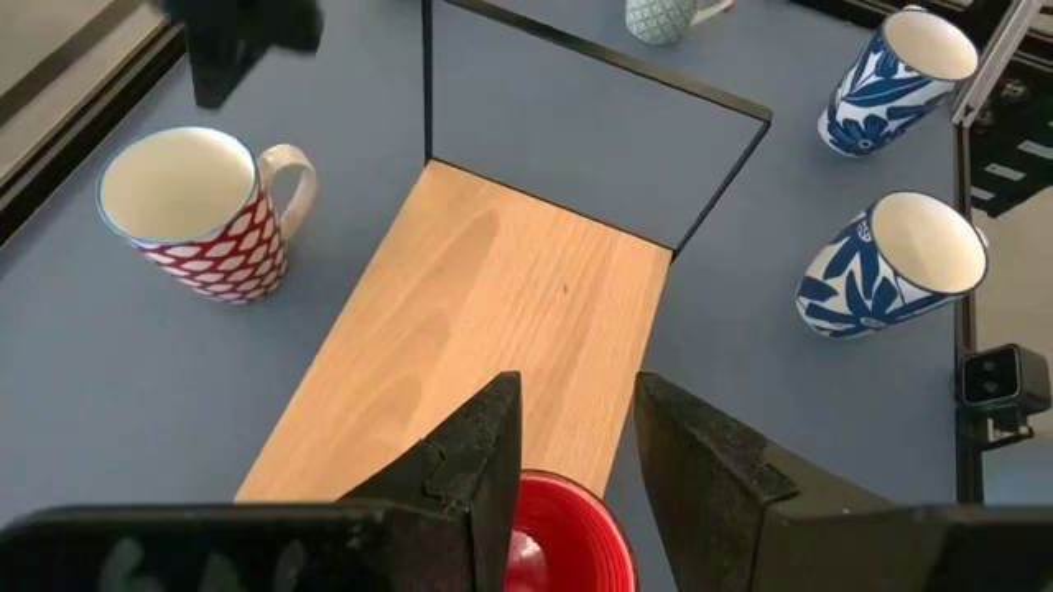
Does the blue-patterned mug at column 900, row 263 fall inside the right half of the frame? Answer in JSON.
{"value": "yes"}

With left and right reversed by mistake, which of the white mug at column 185, row 199 or the blue-patterned mug at column 900, row 263 would be picked as 'the one on the right'? Answer in JSON.
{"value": "the white mug"}

